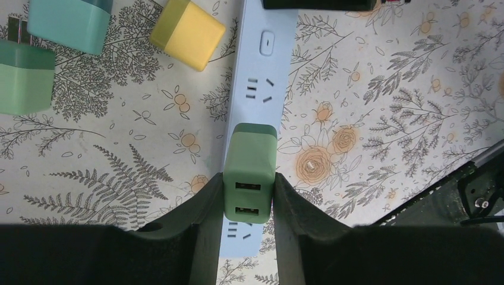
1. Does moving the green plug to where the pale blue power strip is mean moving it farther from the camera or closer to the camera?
Farther.
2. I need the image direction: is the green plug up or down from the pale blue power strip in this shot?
Down.
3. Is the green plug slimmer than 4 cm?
Yes.
